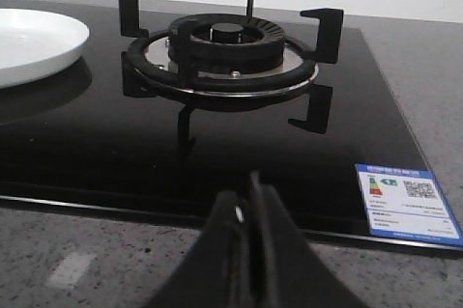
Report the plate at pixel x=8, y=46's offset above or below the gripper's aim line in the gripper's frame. Down by 4.4 centimetres
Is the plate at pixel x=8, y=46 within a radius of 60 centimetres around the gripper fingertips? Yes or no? Yes
